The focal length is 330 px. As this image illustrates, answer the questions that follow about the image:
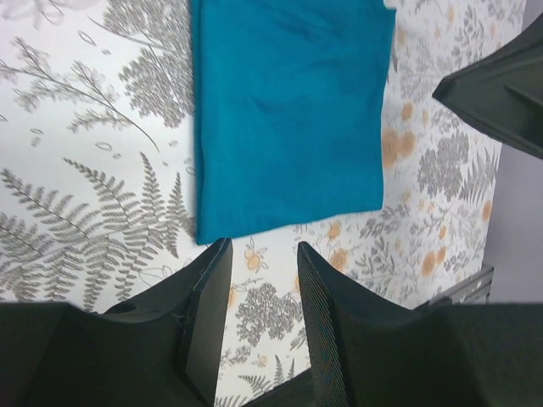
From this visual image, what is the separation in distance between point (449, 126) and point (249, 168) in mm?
353

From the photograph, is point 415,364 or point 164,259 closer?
point 415,364

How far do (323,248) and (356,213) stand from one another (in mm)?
59

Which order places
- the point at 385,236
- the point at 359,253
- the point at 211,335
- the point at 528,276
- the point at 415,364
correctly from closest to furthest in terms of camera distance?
1. the point at 415,364
2. the point at 211,335
3. the point at 359,253
4. the point at 385,236
5. the point at 528,276

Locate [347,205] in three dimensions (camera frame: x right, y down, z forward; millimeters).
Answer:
(83, -1, 336)

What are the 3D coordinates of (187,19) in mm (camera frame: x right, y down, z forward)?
(-50, -122, 214)

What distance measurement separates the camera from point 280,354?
328mm

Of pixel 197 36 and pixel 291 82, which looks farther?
pixel 291 82

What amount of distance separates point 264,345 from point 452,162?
0.39m

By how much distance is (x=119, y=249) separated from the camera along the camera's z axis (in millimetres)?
214

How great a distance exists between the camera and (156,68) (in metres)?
0.21

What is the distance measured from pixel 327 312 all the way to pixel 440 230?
0.50 meters

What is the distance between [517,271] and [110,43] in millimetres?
774

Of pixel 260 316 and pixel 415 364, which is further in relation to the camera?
pixel 260 316

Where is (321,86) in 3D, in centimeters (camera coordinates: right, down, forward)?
(4.9, -10.3, 28.5)

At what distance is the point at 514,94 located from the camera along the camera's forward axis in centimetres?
19.1

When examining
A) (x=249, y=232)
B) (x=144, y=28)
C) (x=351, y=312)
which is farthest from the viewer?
(x=249, y=232)

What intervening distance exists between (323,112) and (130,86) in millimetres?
162

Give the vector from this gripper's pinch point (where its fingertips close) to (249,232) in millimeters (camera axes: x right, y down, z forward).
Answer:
(-11, 3, 115)

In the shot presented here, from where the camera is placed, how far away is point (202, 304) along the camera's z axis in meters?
0.08

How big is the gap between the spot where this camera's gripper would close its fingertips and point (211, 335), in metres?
0.06

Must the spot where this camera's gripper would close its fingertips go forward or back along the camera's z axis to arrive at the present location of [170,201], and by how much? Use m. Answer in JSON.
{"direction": "forward", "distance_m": 0.080}

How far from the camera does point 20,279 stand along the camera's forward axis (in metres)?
0.18

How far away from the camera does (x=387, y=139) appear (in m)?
0.38

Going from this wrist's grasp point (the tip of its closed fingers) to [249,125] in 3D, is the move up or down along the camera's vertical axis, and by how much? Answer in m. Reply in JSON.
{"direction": "up", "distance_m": 0.078}

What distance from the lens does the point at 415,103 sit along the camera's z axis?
399 mm

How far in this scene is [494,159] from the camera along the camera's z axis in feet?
1.94
